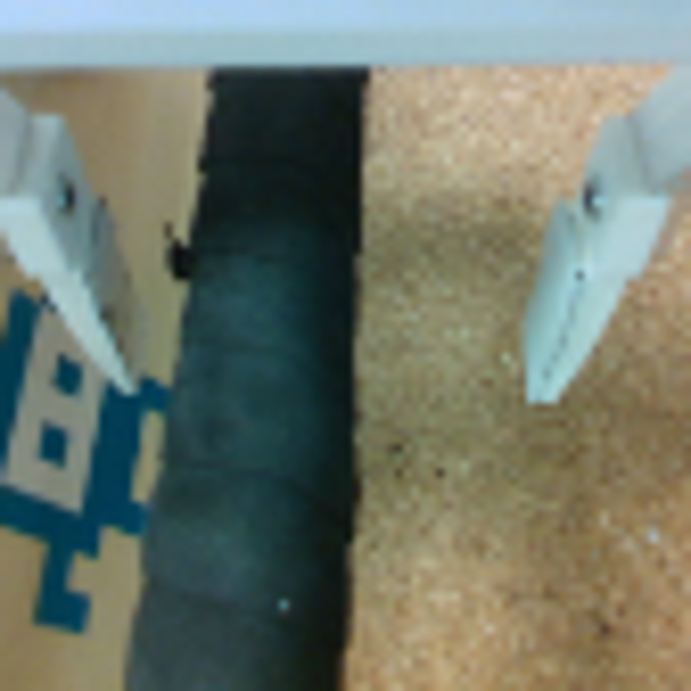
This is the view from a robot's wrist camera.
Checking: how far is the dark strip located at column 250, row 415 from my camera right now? Its depth is about 11.6 cm.
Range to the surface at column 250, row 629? Roughly 10.5 cm from the viewpoint.
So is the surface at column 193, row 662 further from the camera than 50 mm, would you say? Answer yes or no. Yes
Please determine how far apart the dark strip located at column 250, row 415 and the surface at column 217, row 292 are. 2.1 cm or so.
